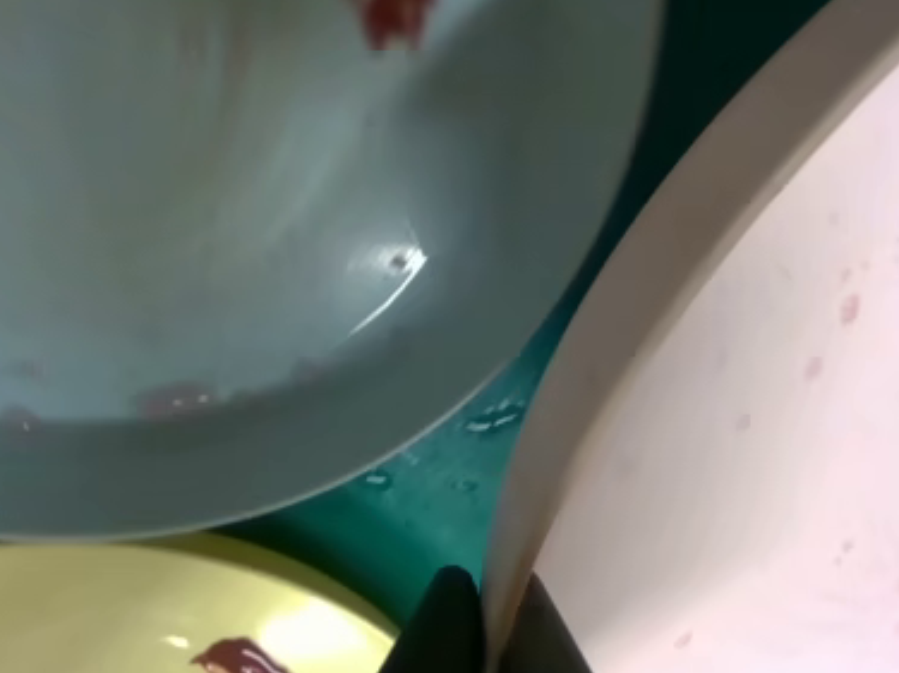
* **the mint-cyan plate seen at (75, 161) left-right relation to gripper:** left
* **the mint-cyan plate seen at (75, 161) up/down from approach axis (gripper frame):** up by 40 millimeters
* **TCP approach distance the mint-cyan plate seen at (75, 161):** 60 millimeters
